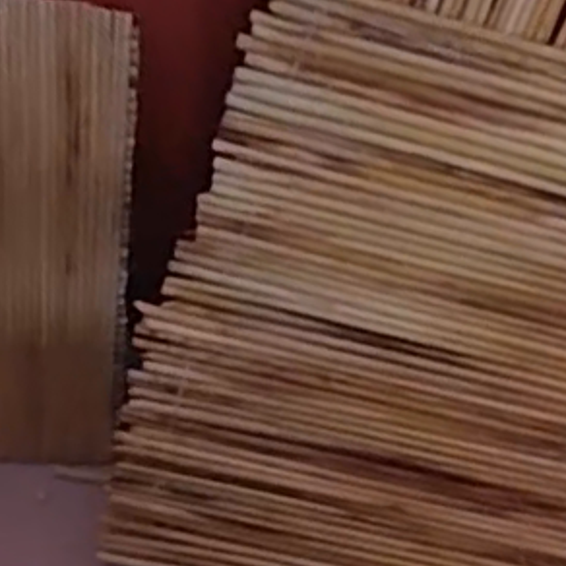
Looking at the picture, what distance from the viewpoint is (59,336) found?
1000 mm

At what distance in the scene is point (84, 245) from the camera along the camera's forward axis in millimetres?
974

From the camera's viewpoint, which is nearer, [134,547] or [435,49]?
[435,49]

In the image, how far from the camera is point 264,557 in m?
0.953

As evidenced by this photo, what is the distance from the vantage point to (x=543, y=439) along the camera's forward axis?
929 millimetres

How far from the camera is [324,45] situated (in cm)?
84.7

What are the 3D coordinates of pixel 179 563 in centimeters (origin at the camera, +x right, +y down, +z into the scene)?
(-9.3, 25.3, 95.3)

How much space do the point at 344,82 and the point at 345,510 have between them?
14.11 inches

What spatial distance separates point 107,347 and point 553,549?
1.437 ft

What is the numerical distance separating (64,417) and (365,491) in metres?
0.298

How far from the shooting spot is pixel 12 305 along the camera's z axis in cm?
98.8

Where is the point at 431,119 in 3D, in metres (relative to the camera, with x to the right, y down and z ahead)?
(0.111, -0.123, 0.875)

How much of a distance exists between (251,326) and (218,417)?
0.272ft

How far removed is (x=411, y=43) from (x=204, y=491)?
1.314 feet

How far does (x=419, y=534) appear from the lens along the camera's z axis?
94.6 centimetres

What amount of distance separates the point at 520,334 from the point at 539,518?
165 mm

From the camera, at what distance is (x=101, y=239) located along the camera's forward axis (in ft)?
3.183

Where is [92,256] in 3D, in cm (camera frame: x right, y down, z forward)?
(-17.3, -2.4, 97.8)

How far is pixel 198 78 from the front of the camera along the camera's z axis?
968 millimetres
